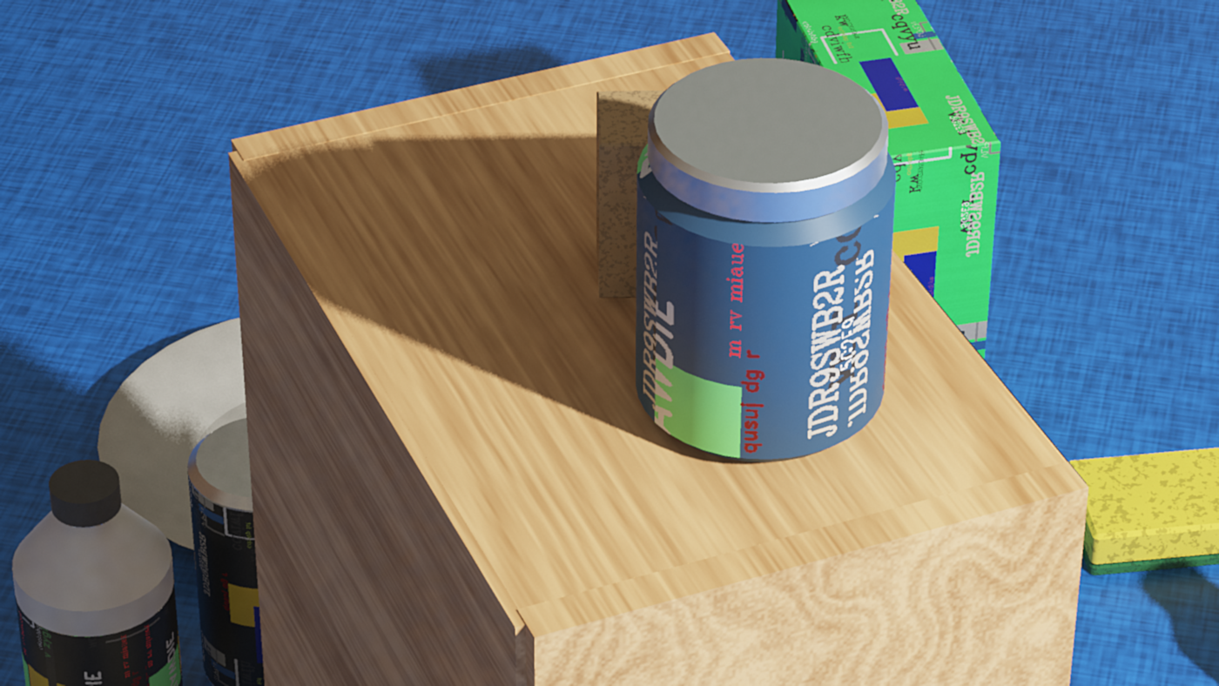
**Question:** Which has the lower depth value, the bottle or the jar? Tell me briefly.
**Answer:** The jar is in front.

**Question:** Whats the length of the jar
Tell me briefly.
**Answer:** Estimated 0.4 ft.

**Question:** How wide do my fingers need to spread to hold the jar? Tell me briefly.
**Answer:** 0.3 ft

